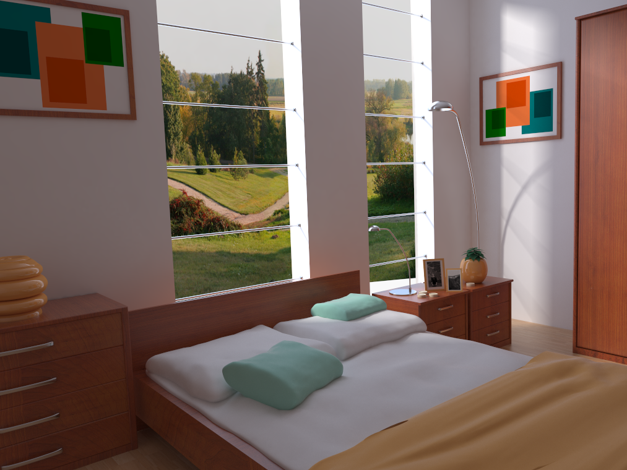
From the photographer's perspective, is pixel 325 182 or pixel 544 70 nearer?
pixel 325 182

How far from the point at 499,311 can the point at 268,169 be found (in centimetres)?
283

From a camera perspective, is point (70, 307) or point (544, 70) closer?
point (70, 307)

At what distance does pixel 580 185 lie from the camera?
128 inches

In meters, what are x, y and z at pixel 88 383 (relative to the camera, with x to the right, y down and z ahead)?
(-0.91, 0.60, 2.21)

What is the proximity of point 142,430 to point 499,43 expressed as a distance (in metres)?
3.53

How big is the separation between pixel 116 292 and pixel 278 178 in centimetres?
307

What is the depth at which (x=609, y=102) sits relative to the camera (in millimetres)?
3072

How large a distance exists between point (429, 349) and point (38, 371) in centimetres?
167

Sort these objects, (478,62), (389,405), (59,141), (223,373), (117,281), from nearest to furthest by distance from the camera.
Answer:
(389,405), (223,373), (59,141), (117,281), (478,62)

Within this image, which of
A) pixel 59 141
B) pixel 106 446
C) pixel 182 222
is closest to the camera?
pixel 106 446

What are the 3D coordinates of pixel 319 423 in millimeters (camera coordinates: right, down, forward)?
(20, 624, 1819)

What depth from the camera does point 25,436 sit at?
208cm

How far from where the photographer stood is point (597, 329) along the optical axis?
3241mm

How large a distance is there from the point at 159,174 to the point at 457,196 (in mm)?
2422

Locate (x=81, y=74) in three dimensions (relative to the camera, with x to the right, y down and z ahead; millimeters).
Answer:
(-1061, -734, 2507)

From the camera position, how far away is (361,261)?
3679 mm

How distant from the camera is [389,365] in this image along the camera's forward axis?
2370mm

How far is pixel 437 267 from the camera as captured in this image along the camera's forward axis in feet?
10.8

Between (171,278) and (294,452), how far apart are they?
1442mm

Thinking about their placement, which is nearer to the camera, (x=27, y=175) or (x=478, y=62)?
(x=27, y=175)

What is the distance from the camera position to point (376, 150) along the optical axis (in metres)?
5.92

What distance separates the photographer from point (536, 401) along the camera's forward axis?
1.86 m
